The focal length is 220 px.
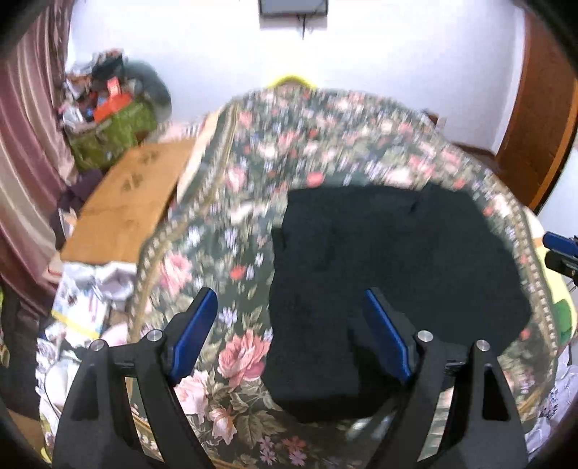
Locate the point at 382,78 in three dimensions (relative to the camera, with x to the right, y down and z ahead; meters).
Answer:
(0.644, -1.085, 1.181)

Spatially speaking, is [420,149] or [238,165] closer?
[420,149]

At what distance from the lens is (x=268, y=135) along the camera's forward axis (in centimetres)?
58.5

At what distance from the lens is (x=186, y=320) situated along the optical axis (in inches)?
3.11

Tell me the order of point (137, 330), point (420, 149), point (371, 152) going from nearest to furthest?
point (137, 330) → point (371, 152) → point (420, 149)

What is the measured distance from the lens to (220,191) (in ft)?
1.434

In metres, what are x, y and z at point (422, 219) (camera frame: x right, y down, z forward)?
(0.146, -0.015, 0.213)

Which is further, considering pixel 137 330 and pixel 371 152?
pixel 371 152

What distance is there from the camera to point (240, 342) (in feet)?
0.651

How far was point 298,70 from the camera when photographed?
1.166m

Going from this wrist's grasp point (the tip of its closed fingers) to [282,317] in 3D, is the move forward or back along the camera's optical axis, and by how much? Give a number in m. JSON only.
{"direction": "forward", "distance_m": 0.028}

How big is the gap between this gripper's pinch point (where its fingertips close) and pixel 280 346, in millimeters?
45

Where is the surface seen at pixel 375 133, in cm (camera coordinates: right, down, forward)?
(19.8, -22.9, 45.0)

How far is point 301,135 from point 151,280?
492mm

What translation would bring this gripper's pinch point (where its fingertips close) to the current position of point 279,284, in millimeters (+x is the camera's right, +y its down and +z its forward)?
(-8, 8, 51)

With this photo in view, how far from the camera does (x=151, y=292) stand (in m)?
0.249

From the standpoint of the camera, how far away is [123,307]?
37.2cm

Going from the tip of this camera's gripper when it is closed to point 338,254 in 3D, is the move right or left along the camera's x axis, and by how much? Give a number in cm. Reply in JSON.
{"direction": "right", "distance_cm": 4.4}

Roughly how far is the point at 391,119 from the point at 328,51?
910 mm

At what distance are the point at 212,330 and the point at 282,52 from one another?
59.38 inches

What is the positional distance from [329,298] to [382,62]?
1635 mm

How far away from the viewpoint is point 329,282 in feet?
0.575

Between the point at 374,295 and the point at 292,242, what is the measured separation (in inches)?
4.88

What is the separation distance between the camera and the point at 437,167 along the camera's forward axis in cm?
33.7

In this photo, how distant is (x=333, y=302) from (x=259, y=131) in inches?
22.09

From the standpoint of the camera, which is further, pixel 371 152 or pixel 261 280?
pixel 371 152

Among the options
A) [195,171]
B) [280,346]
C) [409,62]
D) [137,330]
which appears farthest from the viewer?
[409,62]
